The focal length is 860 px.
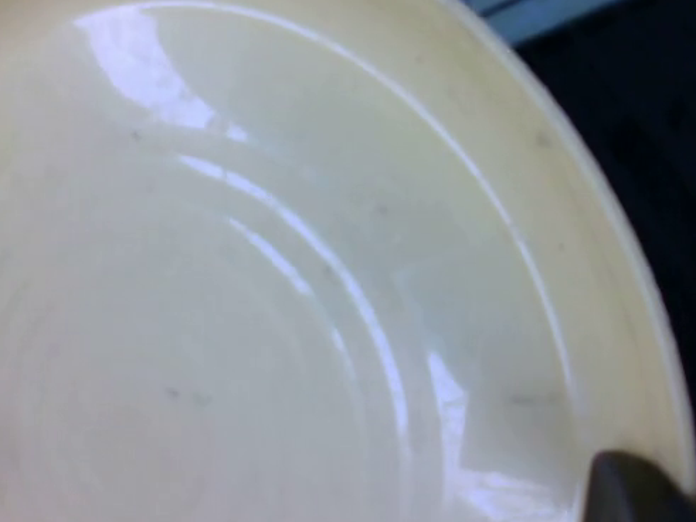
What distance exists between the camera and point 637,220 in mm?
478

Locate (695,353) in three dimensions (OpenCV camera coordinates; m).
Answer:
(0.176, 0.047, 0.446)

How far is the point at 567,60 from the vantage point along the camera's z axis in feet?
1.712

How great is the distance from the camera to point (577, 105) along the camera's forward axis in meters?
0.509

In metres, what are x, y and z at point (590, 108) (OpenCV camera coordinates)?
(0.139, -0.088, 0.508)

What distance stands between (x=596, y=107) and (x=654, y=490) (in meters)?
0.433

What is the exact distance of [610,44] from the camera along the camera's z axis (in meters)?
0.521

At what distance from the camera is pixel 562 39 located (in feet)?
1.731

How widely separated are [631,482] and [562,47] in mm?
457

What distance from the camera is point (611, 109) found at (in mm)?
505

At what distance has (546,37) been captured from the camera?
0.530 m

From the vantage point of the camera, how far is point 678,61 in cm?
51.0

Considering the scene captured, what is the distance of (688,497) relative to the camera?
103mm

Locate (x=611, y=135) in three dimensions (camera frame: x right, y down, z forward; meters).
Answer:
(0.149, -0.071, 0.498)
